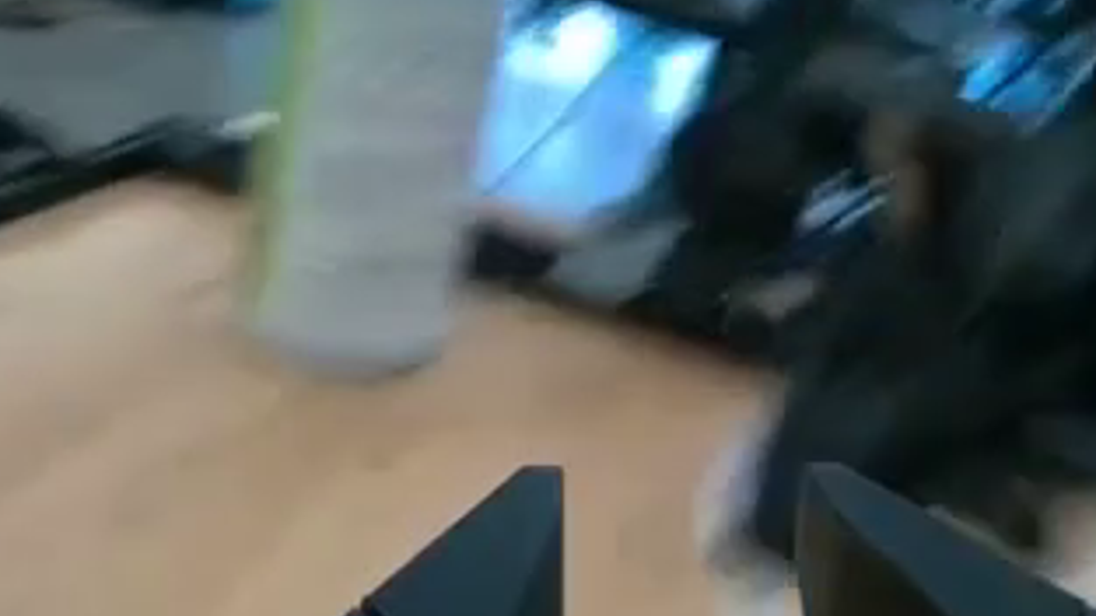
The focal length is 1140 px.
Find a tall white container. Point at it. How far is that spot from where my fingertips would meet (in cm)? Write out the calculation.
Where the fingertips would meet: pixel (674, 504), depth ≈ 11.0 cm
Tall white container: pixel (393, 8), depth ≈ 48.6 cm
Ahead = object depth - fingertip depth = 48.6 - 11.0 = 37.6 cm
Right of the fingertips ≈ -8.5 cm
Down from the fingertips ≈ -14.6 cm
Total distance = √(ahead² + right² + down²) = √(37.6² + (-8.5)² + (-14.6)²) = 41.2 cm
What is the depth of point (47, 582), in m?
0.376
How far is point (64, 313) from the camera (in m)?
0.542
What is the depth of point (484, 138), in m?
0.546
